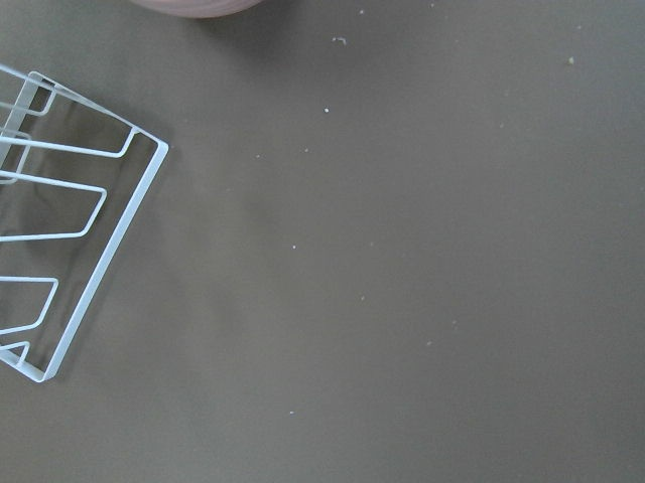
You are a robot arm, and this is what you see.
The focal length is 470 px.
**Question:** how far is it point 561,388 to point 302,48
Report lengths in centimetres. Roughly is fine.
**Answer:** I'd say 32cm.

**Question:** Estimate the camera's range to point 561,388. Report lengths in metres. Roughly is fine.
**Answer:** 0.34m from the camera.

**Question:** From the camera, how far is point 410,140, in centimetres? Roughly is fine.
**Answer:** 36cm.

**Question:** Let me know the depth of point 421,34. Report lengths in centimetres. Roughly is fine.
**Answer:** Estimated at 35cm.

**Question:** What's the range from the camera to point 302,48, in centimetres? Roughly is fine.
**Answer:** Close to 37cm.

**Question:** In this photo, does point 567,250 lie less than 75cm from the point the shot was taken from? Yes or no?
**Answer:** Yes

